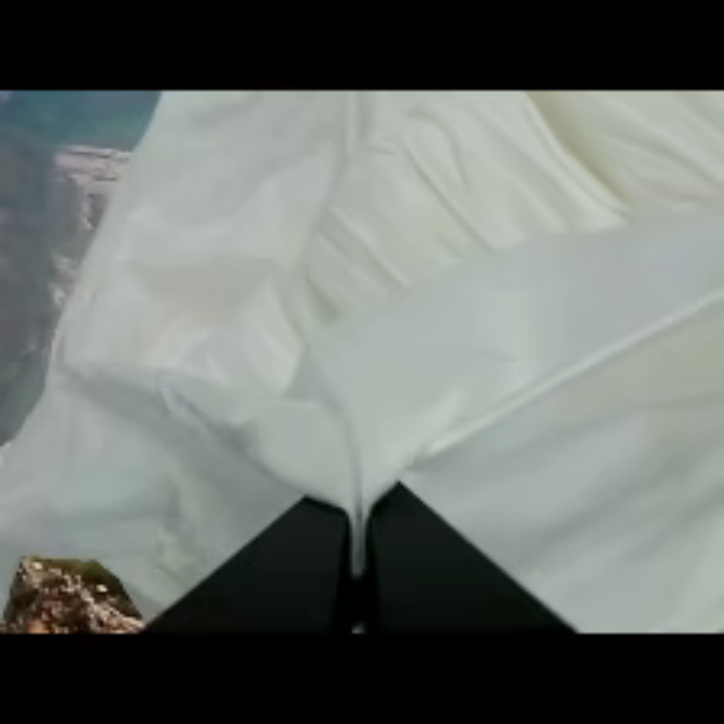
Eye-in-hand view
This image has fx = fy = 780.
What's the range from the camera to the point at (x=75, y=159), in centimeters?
45.3 centimeters.
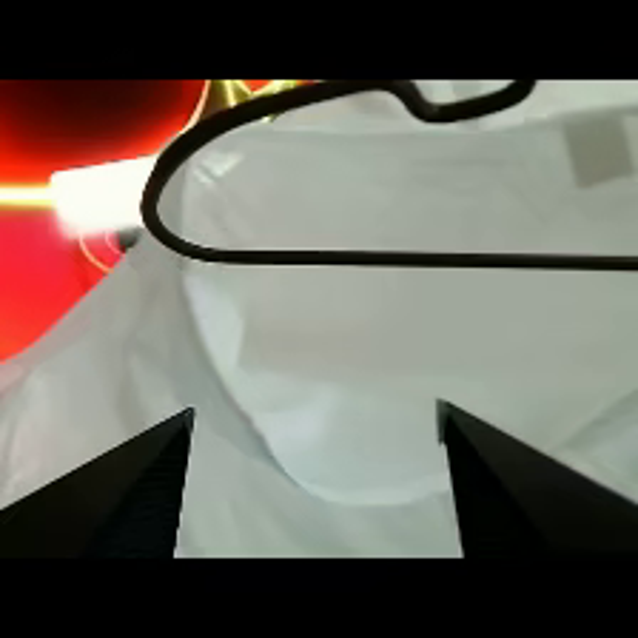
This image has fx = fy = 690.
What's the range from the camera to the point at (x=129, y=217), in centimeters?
39.0 centimeters.
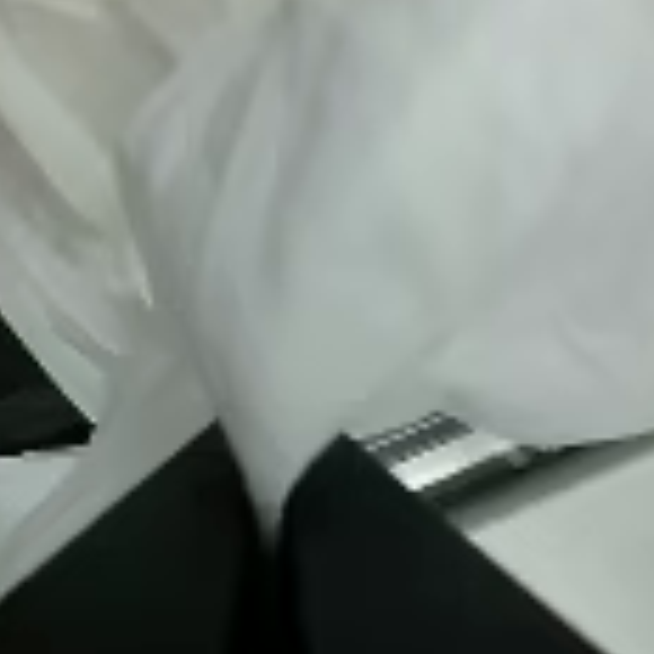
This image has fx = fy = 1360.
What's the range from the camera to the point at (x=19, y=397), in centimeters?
28.2 centimeters.
